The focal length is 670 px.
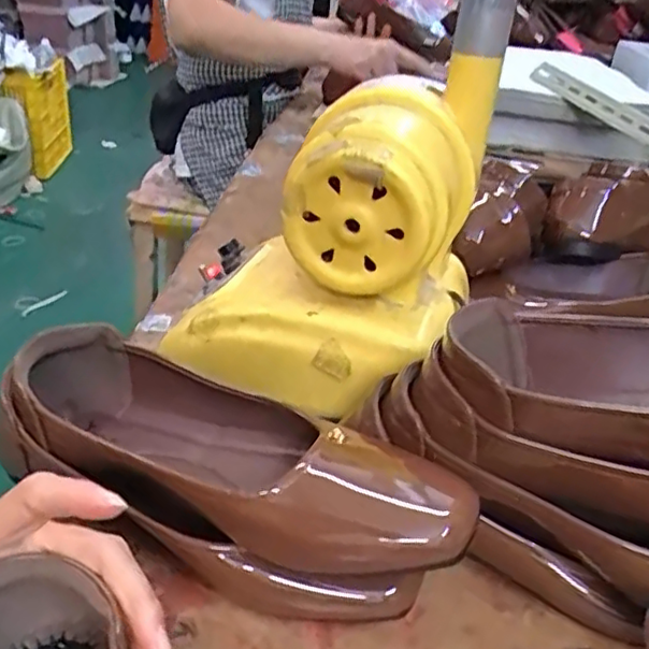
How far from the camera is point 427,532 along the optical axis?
11.10 inches

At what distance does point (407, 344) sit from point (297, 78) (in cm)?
104.1

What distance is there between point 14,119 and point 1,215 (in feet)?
1.230

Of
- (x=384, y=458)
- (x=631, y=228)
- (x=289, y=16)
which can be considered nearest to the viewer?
(x=384, y=458)

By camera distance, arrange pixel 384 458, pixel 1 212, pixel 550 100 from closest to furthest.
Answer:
pixel 384 458 < pixel 550 100 < pixel 1 212

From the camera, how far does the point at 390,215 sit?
39.5 centimetres

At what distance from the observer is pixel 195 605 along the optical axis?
13.12 inches

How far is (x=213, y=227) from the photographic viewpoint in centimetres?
73.5

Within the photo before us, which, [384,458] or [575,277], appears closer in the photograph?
[384,458]

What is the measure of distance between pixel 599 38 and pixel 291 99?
2.962ft

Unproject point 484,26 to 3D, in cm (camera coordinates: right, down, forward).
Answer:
(10.2, -19.0, 42.6)

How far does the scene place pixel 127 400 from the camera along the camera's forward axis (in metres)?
0.405

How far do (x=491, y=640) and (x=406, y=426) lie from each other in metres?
0.113

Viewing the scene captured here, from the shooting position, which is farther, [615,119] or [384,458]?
[615,119]

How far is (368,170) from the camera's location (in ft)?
1.246

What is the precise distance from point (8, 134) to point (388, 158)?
2.433 metres

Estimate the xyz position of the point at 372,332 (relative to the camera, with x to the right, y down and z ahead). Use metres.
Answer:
(0.030, 0.005, 0.426)

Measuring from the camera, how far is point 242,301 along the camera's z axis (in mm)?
458

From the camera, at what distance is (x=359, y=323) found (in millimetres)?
429

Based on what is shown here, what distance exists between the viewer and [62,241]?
2.417 metres

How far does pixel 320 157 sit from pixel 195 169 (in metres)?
0.905

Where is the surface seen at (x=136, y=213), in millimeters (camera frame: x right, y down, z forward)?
(-356, -211, 1270)
